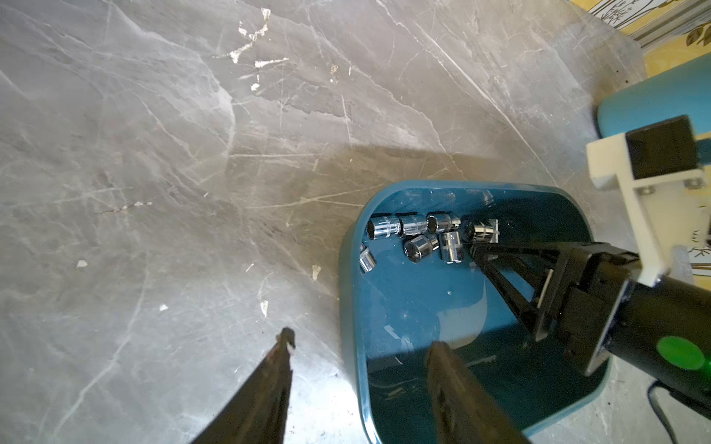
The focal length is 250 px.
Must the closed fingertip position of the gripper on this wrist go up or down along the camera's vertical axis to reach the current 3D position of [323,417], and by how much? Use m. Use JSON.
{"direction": "down", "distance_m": 0.088}

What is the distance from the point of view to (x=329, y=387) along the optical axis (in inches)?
7.31

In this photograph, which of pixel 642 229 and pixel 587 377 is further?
pixel 587 377

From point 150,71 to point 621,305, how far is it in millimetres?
340

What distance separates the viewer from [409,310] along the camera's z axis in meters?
0.217

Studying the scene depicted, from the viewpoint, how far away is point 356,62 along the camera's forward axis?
9.54 inches

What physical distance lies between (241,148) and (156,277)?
9.9cm

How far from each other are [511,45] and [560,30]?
149mm

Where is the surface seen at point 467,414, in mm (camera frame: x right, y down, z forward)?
(29, 48, 64)

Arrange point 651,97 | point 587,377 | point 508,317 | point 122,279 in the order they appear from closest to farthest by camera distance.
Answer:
point 122,279
point 587,377
point 508,317
point 651,97

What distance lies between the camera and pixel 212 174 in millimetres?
179

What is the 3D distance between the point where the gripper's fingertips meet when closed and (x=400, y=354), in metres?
0.131

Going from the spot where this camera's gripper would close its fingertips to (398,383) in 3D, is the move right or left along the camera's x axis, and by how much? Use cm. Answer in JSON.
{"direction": "right", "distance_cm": 3.4}

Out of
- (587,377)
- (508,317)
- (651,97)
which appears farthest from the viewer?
(651,97)

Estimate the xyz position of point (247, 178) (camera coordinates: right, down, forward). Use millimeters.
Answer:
(-82, -26, 187)

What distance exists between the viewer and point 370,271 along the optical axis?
20.8 centimetres

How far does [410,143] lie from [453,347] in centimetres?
18.6

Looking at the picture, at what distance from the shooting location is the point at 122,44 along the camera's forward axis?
0.170 metres

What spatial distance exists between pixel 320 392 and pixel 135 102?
23.0cm

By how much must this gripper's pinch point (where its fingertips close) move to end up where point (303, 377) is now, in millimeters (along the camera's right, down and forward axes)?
(-39, 60, 85)

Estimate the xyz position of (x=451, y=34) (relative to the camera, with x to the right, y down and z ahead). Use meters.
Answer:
(0.116, -0.208, 0.303)

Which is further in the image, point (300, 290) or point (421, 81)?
point (421, 81)

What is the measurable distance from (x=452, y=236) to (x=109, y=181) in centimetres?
25.8

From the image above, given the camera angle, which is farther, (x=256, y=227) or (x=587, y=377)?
(x=587, y=377)

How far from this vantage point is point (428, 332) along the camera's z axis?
0.220 metres

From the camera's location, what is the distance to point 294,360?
0.590ft

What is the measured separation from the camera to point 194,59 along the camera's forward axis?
187 mm
